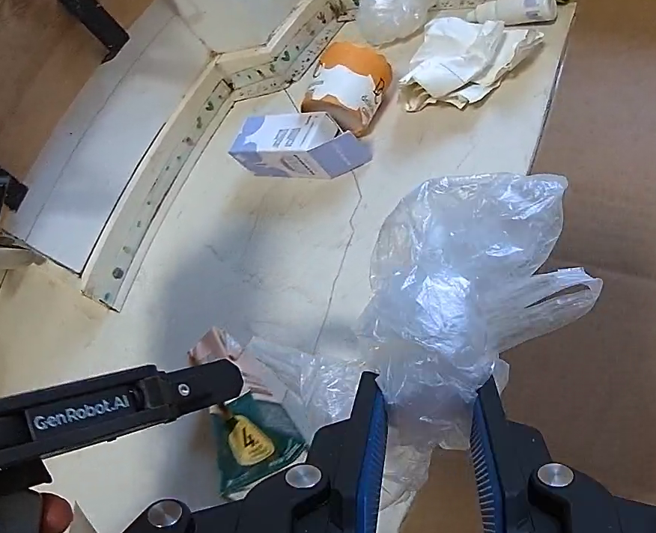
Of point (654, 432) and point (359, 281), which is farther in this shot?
point (359, 281)

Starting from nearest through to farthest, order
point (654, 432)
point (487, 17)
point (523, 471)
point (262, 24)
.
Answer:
point (523, 471), point (654, 432), point (487, 17), point (262, 24)

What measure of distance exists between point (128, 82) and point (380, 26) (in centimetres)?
24.8

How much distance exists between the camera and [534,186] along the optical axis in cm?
12.3

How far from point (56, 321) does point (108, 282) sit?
133 mm

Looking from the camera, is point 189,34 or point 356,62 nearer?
point 356,62

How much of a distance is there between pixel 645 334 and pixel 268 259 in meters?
0.242

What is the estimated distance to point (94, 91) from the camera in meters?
0.382

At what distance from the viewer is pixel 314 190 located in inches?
13.16

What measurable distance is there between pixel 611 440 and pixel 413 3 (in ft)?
1.140

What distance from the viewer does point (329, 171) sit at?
32.2cm

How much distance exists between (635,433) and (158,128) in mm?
472

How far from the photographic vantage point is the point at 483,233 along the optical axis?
0.403 feet

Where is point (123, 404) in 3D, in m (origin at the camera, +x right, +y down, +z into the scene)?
(-0.072, 0.045, 0.144)

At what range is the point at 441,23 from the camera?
0.972 ft

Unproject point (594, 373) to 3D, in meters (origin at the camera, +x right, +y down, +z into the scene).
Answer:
(0.116, 0.048, 0.177)

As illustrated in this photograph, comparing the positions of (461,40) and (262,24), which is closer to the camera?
(461,40)

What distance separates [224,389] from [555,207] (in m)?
0.157

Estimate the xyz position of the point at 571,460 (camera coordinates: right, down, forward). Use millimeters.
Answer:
(100, 83, 166)

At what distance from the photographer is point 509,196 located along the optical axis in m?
0.123

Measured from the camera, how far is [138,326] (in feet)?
1.243

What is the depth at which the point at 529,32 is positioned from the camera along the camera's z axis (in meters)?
0.283

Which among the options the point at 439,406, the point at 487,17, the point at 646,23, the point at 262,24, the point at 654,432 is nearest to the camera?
the point at 439,406
